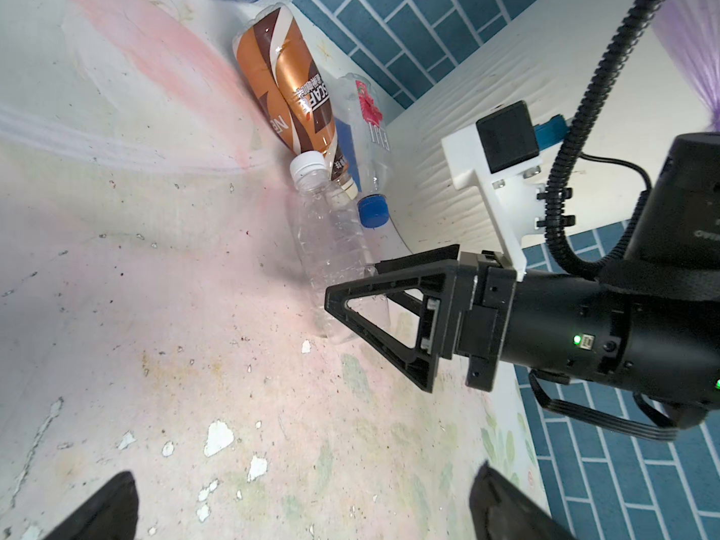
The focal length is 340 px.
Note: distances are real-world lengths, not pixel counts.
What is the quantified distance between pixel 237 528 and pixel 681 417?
0.237m

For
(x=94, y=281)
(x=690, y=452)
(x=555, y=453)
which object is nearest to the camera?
(x=94, y=281)

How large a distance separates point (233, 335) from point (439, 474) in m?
0.291

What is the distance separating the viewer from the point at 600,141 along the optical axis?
350 millimetres

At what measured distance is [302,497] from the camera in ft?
0.781

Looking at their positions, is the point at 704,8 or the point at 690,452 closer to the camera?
the point at 704,8

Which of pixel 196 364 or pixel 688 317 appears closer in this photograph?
pixel 688 317

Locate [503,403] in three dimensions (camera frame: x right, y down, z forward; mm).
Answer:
(231, 210, 606)

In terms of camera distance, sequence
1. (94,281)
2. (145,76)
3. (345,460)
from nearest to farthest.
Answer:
(94,281) → (145,76) → (345,460)

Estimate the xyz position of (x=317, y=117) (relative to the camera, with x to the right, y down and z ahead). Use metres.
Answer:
(-0.041, -0.126, 0.306)

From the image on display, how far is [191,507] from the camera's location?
0.176m

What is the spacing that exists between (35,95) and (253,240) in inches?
6.14

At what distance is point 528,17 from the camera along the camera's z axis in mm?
390

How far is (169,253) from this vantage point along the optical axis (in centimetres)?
20.8

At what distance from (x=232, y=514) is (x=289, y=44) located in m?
0.326

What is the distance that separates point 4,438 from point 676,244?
0.294 metres

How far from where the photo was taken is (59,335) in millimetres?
148

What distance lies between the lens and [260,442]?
0.728 ft

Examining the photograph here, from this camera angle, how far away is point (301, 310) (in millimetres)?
291

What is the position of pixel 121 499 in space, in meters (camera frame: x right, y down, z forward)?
(-0.060, 0.054, 0.074)

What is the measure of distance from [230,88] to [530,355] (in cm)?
30.3

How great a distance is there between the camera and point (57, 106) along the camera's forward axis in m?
0.178

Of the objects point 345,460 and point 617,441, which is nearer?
point 345,460
